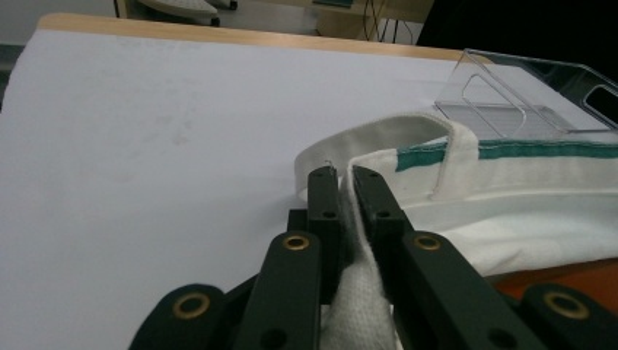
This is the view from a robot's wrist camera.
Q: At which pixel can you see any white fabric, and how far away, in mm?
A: (356,290), 76 millimeters
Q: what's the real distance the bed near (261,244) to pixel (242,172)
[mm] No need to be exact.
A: Not in view.
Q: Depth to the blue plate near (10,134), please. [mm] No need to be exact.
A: Can't see any blue plate.
